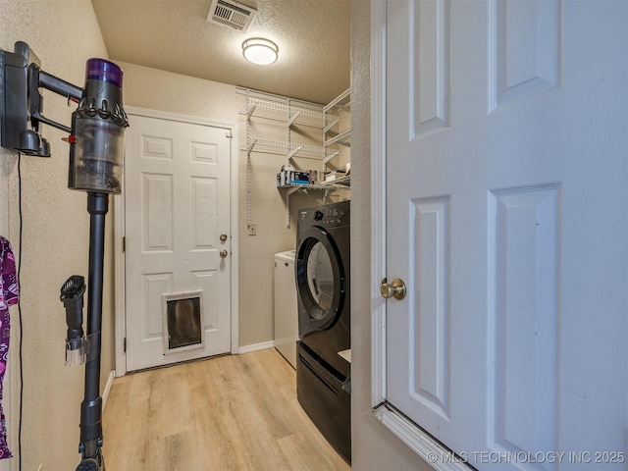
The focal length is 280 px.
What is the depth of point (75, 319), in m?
0.717
